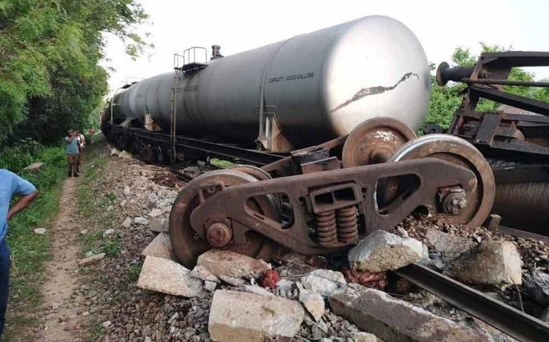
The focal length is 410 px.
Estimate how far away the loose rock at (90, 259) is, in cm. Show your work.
Endpoints: (78, 263), (105, 254)
True span ~ 37.4 cm
Apparent span = sqrt((105 - 78)**2 + (263 - 254)**2) = 28 px
Depth = focal length * true span / apparent span = 410 * 37.4 / 28 = 547.6 cm
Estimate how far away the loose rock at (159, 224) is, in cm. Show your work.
Endpoints: (149, 225), (168, 225)
True span ~ 23.7 cm
Apparent span = 168 - 149 = 19 px
Depth = focal length * true span / apparent span = 410 * 23.7 / 19 = 511.4 cm
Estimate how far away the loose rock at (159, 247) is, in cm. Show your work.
Endpoints: (141, 253), (173, 253)
True span ~ 33.3 cm
Apparent span = 173 - 141 = 32 px
Depth = focal length * true span / apparent span = 410 * 33.3 / 32 = 426.7 cm
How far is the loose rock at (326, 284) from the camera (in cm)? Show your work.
Endpoints: (300, 282), (346, 282)
True span ~ 36.1 cm
Apparent span = 346 - 300 = 46 px
Depth = focal length * true span / apparent span = 410 * 36.1 / 46 = 321.8 cm
